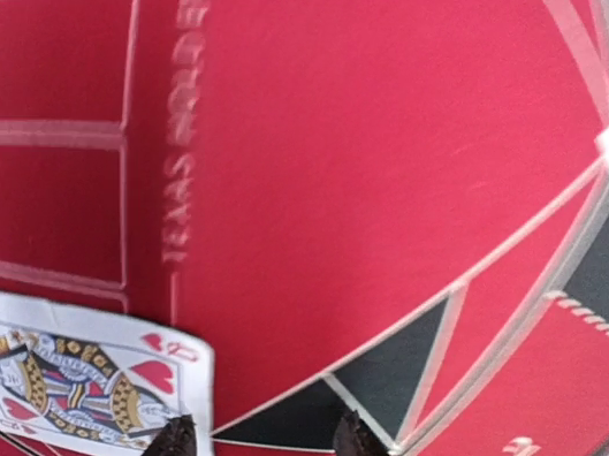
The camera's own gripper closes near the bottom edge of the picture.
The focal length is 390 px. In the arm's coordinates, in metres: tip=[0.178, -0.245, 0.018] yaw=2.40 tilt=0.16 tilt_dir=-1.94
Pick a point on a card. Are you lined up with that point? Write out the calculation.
Card: pixel (75, 378)
Where the gripper would land: (267, 418)
Gap right in the image ≈ -0.056 m
Gap up in the image ≈ 0.010 m
Image right, in the arm's axes = (cos(yaw), sin(yaw)) = (cos(2.40), sin(2.40)) = (-0.737, 0.675)
Image up, in the arm's axes = (-sin(yaw), cos(yaw)) = (-0.675, -0.737)
Move = gap right * image right + gap up * image up = -0.056 * (-0.737, 0.675) + 0.010 * (-0.675, -0.737) = (0.035, -0.045) m
Goal = tip + move = (0.178, -0.245) + (0.035, -0.045) = (0.213, -0.290) m
Length of the move = sqrt(0.035^2 + (-0.045)^2) = 0.057 m
Lined up (within 0.02 m)? 0.057 >= 0.02, so no
